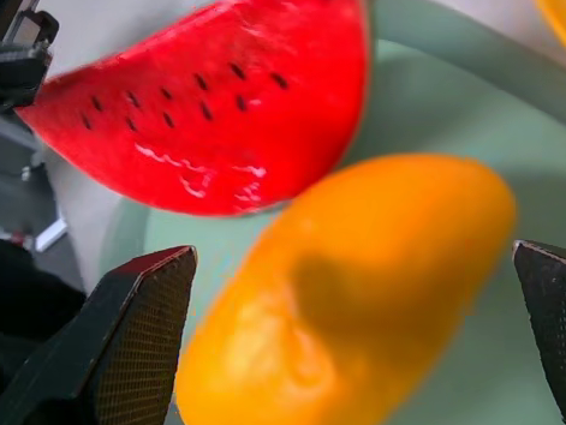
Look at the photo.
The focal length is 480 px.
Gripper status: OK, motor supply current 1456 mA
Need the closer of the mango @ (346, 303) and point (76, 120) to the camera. the mango @ (346, 303)
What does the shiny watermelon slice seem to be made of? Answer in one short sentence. It seems to be made of plastic.
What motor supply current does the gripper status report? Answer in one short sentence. The motor supply current is 1456 mA.
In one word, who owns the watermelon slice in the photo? Unknown
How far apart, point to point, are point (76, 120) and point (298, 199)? 101 millimeters
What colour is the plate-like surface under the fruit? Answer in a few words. Pale grayish green
